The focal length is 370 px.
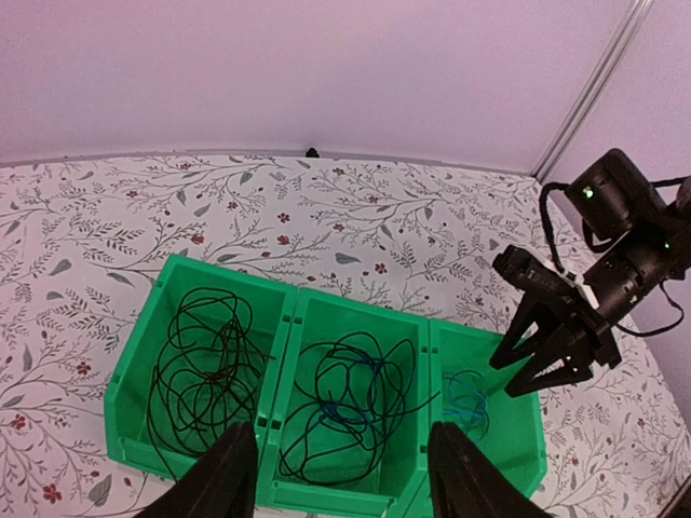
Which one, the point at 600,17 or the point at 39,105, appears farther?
the point at 600,17

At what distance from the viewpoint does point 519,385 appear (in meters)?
0.28

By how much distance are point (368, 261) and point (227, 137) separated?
0.30m

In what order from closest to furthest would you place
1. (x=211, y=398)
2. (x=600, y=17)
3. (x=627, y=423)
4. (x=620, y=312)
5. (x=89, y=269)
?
(x=620, y=312)
(x=211, y=398)
(x=89, y=269)
(x=627, y=423)
(x=600, y=17)

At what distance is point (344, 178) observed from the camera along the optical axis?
564 mm

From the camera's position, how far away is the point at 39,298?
1.012 feet

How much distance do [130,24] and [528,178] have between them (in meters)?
0.81

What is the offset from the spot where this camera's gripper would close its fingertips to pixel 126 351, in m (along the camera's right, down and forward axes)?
(-0.163, 0.021, 0.145)

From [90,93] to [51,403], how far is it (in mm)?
416

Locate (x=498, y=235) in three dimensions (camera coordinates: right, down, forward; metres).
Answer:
(0.259, -0.031, 0.575)

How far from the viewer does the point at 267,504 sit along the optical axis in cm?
23.1

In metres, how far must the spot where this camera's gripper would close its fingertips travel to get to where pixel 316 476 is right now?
0.24

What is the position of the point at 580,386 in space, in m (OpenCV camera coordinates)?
(0.328, 0.183, 0.412)

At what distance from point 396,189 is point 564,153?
1.575 ft

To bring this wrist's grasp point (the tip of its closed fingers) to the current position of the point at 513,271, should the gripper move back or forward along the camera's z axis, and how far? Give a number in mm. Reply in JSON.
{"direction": "forward", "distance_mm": 150}

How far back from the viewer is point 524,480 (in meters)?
0.26

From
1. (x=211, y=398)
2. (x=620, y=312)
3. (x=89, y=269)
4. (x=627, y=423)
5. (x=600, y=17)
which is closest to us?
(x=620, y=312)

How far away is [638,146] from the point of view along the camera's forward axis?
1.812 ft

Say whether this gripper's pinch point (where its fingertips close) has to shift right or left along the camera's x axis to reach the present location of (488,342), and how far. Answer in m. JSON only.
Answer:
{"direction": "right", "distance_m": 0.143}

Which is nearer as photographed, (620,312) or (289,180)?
(620,312)

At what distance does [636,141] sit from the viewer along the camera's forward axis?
1.822ft

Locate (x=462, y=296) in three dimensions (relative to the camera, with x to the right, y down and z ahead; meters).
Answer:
(0.159, 0.056, 0.467)

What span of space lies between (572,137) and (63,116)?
3.266 ft

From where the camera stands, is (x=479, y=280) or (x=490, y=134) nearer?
(x=479, y=280)

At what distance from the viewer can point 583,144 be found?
68.5 centimetres

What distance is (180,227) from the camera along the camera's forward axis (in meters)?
0.42

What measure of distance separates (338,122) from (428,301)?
13.00 inches
